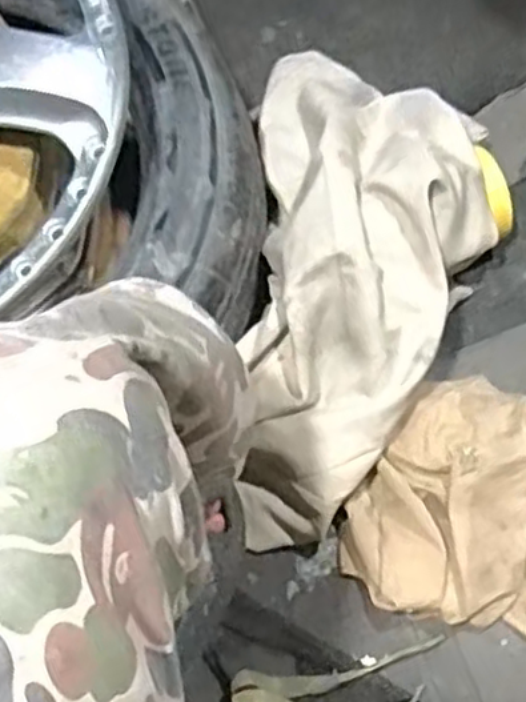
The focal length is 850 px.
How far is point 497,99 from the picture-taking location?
87.6 cm

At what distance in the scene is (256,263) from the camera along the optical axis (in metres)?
0.729

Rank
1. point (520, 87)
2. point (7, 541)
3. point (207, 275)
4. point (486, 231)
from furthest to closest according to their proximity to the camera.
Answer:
point (520, 87) → point (486, 231) → point (207, 275) → point (7, 541)

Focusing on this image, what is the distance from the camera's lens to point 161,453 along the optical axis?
0.310 m

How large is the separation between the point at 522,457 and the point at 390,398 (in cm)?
11.6

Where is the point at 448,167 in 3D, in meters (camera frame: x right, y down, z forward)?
(0.146, -0.142, 0.676)

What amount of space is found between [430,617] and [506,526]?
98mm

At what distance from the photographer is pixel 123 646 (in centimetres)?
29.9

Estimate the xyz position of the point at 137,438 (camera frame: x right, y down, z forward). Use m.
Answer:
(-0.043, 0.031, 0.299)

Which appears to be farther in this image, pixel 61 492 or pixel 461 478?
pixel 461 478

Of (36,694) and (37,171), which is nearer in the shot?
(36,694)

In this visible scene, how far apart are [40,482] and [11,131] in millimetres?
454

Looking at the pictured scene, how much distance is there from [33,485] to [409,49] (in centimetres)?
75.9

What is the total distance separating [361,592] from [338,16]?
59.0cm

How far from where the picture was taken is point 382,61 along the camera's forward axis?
90.5 cm

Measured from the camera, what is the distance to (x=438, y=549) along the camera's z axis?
67.5cm

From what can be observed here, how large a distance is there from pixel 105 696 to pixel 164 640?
0.037 metres

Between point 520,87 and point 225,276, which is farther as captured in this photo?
point 520,87

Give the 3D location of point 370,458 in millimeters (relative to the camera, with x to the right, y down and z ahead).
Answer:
(86, 86, 670)

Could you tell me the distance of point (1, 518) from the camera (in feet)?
0.874

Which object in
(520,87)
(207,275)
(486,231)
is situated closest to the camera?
(207,275)

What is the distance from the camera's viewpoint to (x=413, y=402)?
700 millimetres

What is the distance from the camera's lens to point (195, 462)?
1.480 feet
